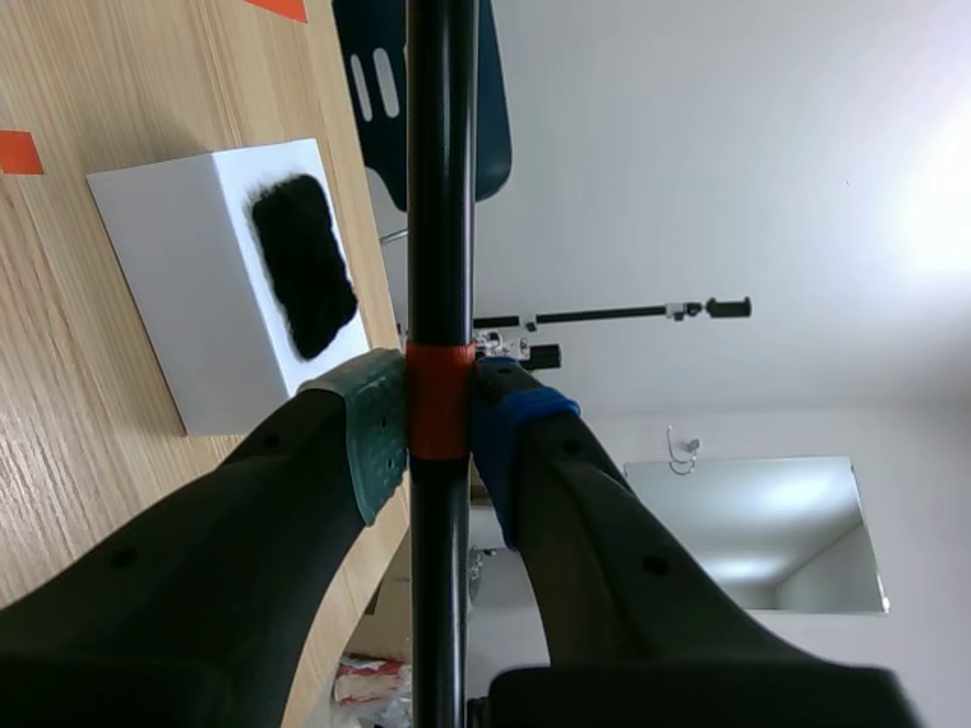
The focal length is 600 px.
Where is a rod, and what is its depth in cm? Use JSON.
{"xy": [439, 181], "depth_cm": 9.7}
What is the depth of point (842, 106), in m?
1.50
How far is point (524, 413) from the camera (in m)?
0.09
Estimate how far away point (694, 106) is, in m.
1.54
